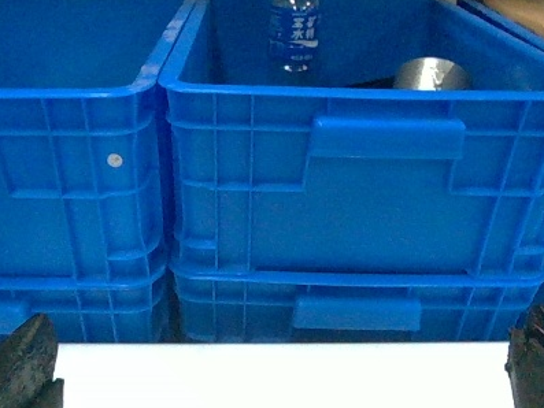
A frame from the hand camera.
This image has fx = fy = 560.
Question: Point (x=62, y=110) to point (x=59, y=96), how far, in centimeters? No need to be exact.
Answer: I get 1 centimeter.

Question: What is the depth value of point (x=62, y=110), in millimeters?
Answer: 345 millimeters or so.

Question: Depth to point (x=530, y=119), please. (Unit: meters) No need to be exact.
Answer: Depth: 0.39 meters.

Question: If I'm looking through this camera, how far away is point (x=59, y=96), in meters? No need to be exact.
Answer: The camera is 0.34 meters from point (x=59, y=96).

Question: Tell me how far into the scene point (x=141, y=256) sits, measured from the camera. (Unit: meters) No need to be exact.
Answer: I'd estimate 0.41 meters.

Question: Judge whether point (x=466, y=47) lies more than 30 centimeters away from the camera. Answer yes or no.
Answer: Yes.

